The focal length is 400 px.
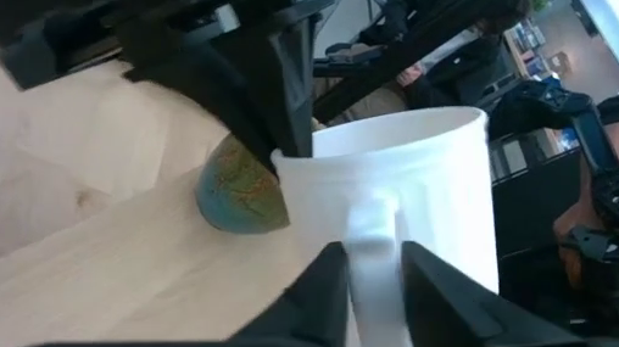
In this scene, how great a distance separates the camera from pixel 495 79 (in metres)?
1.705

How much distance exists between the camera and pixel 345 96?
2.016ft

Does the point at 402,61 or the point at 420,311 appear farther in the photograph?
the point at 402,61

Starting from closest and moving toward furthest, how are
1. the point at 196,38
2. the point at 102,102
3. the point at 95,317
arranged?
the point at 196,38
the point at 95,317
the point at 102,102

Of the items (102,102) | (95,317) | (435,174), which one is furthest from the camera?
(102,102)

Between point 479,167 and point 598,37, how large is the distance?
5182mm

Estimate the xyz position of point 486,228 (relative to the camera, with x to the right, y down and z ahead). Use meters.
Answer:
(0.068, 0.021, 0.145)

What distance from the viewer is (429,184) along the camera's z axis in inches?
4.93

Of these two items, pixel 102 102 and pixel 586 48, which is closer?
pixel 102 102

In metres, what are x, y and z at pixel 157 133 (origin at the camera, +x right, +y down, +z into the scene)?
(-0.207, -0.054, 0.562)

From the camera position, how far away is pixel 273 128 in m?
0.165

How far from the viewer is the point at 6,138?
0.428 meters

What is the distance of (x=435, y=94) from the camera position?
1.706 metres

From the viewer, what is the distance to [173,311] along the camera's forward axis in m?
0.318

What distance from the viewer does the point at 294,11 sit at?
0.447 feet

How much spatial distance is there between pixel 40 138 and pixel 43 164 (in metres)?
0.032

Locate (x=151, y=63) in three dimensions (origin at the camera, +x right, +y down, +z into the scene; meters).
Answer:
(-0.057, -0.040, 0.151)

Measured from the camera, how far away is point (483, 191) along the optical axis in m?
0.141

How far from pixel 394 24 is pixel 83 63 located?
1.755 m

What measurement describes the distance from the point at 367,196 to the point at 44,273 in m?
0.249

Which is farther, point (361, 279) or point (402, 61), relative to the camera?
point (402, 61)

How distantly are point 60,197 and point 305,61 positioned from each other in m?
0.390
